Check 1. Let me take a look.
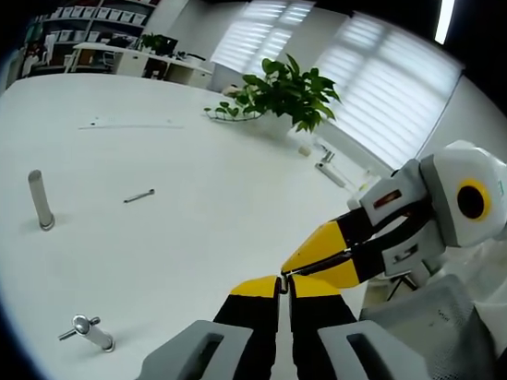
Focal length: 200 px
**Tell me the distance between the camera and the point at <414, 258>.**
0.101m

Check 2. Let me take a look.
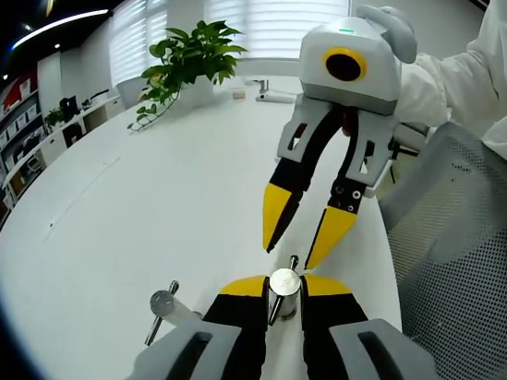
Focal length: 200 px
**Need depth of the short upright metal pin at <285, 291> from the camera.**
0.108m

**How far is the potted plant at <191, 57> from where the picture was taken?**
0.548m

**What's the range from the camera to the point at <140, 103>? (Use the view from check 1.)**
0.494m

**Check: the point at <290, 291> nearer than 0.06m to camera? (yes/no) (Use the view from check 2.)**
No

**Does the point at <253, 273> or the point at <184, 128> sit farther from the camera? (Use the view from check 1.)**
The point at <184, 128>

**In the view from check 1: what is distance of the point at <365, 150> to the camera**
1.981m

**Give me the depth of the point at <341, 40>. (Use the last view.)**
0.081m

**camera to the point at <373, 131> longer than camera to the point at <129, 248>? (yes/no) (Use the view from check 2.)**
No

